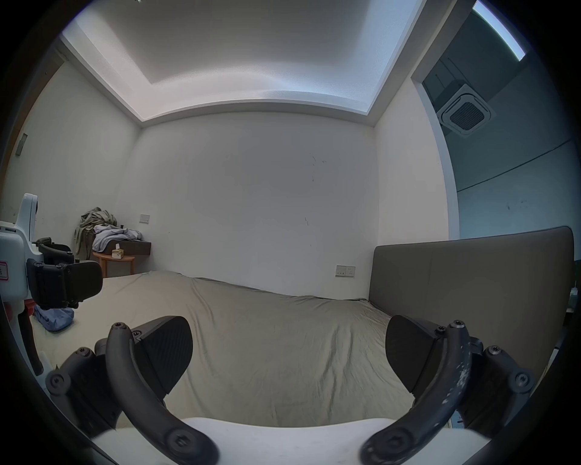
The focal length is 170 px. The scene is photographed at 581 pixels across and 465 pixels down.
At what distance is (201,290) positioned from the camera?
112.2 centimetres

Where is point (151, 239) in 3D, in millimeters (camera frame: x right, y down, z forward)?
(-1526, 70, 1484)

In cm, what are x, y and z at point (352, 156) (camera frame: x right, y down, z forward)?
(61.9, -77.0, 155.8)

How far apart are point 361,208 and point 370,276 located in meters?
0.633

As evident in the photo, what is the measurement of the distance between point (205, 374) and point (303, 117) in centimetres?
214.1

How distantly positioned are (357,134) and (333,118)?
1.065 feet

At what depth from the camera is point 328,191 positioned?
1522 mm

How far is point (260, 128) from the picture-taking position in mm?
1598

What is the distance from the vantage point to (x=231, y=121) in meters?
1.614

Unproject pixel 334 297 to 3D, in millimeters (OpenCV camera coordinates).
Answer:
(388, 567, 1429)

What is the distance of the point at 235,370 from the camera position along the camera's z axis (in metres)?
0.398

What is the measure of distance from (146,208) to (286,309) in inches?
74.03

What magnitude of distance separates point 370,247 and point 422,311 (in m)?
0.848

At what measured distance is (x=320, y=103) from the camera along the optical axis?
1.477 metres

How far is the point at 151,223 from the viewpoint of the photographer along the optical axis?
1.500 m

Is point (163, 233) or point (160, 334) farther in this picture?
point (163, 233)

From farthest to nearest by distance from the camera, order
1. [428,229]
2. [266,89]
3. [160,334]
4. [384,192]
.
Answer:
[266,89]
[384,192]
[428,229]
[160,334]

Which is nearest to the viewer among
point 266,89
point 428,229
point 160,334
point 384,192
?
point 160,334

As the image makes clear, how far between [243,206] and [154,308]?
1110 mm

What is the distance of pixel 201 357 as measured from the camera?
41.2cm

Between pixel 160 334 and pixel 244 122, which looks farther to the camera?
pixel 244 122

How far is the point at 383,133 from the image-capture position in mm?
1386
